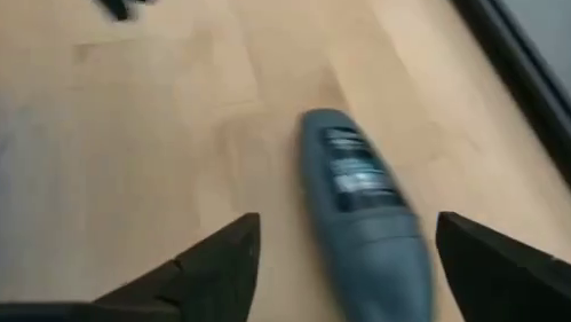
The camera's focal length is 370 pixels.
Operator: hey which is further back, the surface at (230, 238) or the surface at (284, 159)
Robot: surface at (284, 159)
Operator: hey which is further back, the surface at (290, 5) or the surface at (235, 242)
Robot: surface at (290, 5)
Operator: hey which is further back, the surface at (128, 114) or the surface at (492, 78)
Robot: surface at (492, 78)
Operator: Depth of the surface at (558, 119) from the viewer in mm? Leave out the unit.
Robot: 210
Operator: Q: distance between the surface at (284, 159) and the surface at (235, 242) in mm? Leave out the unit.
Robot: 113
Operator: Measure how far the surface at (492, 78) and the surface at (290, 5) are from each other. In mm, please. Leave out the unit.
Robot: 145
